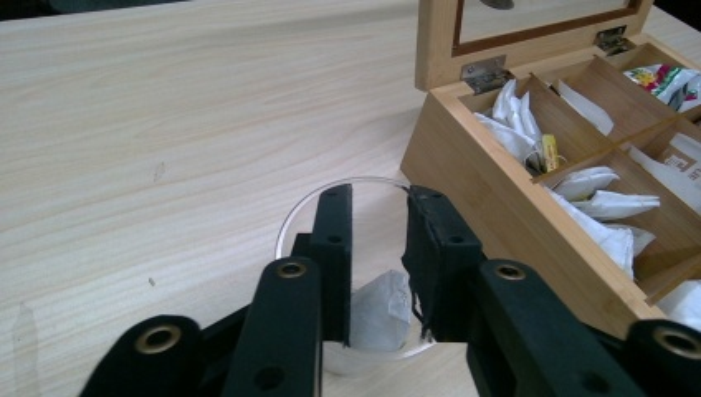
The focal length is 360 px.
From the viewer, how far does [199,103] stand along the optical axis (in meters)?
0.289

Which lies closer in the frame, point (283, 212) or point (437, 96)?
point (437, 96)

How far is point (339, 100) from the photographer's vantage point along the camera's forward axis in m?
0.313

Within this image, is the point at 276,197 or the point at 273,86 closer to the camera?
the point at 276,197

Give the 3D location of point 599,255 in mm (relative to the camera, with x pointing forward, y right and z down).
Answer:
(161, 114, 26)

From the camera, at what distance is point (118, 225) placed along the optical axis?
0.720 feet

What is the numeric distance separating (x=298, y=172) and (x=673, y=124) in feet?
0.828

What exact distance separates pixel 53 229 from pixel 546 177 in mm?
282

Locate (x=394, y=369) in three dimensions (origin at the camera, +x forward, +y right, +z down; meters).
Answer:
(0.192, 0.024, 0.093)

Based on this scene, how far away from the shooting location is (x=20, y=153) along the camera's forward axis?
0.241 meters

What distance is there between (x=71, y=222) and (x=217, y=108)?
0.129m

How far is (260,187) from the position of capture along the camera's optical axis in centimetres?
24.9

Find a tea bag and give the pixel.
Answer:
(381, 313)

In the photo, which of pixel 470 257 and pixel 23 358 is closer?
pixel 470 257

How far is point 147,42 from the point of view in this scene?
32.8 centimetres

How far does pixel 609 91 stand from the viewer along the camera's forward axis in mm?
260

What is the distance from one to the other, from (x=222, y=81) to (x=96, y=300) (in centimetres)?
19.6

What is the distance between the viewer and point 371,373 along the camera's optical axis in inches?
7.46
